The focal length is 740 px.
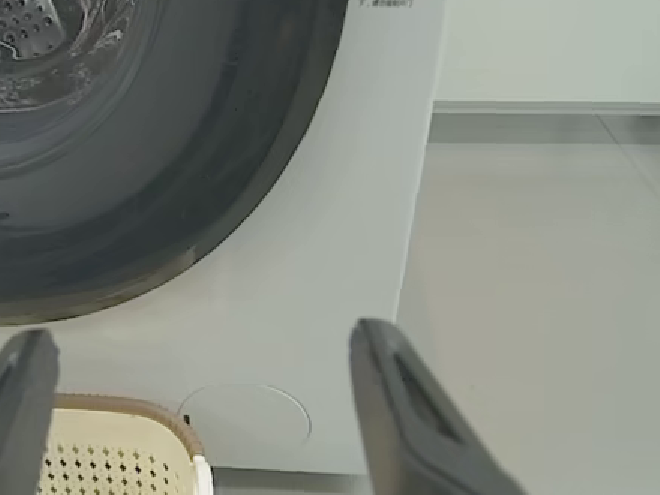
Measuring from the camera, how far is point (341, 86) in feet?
1.397

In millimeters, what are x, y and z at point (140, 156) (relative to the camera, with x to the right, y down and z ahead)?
(-108, -52, 417)

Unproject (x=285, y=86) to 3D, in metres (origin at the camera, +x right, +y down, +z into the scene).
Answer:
(-0.023, -0.081, 0.375)

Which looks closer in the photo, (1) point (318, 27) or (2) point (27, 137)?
(1) point (318, 27)

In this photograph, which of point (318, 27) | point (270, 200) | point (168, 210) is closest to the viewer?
point (318, 27)

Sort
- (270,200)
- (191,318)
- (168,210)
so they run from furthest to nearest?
(191,318) → (270,200) → (168,210)

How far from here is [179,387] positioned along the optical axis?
56.7cm

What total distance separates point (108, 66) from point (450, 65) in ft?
2.465

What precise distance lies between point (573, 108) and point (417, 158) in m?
0.795

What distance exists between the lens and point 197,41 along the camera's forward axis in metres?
0.388

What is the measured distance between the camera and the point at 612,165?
1.159 meters

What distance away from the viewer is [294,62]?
367 millimetres

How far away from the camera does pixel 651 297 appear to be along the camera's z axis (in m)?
0.917

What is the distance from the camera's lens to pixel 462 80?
1.116 m

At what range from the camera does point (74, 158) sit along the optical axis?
43.6 cm

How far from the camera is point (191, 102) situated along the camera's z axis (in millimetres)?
399

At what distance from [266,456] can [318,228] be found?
235 millimetres

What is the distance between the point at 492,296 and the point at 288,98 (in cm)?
56.9

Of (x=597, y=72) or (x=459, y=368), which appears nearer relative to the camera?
(x=459, y=368)

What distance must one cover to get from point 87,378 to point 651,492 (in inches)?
19.31

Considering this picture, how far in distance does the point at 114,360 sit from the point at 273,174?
0.754 feet

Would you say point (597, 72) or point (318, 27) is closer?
point (318, 27)

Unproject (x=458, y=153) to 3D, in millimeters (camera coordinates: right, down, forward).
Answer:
(186, -141, 1167)
